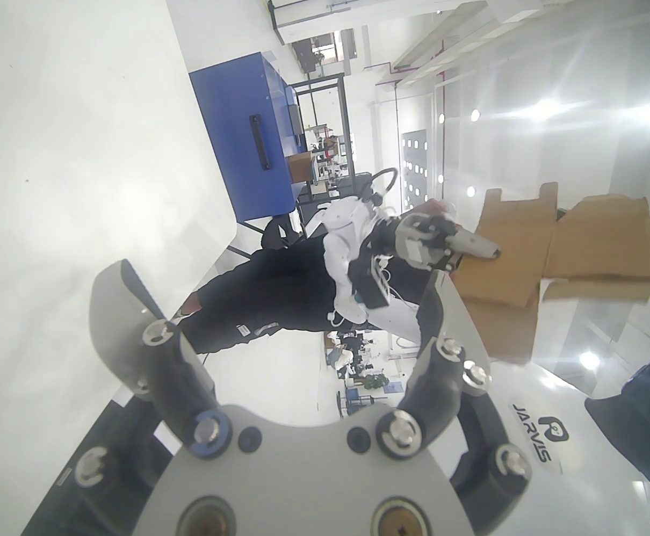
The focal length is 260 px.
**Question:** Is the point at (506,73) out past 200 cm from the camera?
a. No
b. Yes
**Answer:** b.

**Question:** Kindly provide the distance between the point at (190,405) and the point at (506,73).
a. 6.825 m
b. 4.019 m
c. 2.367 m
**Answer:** a.

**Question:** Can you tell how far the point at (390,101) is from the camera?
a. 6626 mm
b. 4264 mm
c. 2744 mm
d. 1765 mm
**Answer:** a.

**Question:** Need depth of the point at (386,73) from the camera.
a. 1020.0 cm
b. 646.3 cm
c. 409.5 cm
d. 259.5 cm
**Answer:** b.

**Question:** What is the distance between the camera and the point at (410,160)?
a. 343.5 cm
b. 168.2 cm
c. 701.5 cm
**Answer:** c.

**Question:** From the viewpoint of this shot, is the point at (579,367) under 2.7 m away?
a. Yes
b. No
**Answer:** b.

